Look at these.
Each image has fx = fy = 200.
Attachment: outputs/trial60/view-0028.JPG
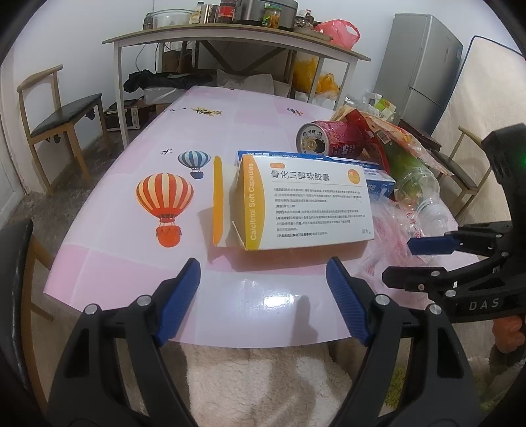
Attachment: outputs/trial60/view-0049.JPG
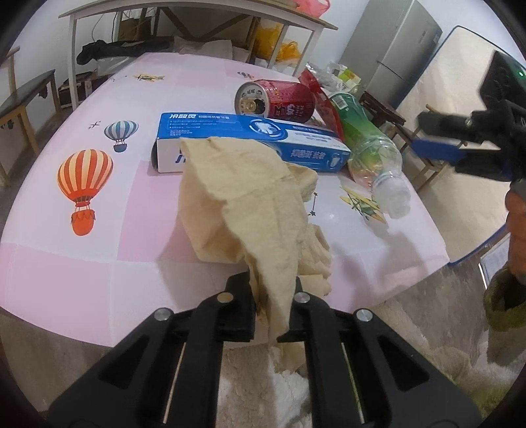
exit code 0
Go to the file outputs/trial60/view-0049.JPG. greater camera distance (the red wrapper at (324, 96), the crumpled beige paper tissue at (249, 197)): red wrapper
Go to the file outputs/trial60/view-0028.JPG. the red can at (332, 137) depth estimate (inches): 9
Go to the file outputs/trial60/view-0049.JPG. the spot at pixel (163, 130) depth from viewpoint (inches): 5
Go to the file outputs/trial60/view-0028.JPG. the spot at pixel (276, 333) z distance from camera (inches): 5
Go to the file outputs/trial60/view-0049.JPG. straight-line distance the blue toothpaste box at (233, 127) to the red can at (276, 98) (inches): 3
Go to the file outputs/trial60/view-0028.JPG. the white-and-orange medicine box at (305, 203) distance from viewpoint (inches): 6
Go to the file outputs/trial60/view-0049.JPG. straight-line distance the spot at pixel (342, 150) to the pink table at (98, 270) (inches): 10
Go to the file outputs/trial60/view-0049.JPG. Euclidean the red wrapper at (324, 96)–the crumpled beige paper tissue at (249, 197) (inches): 8
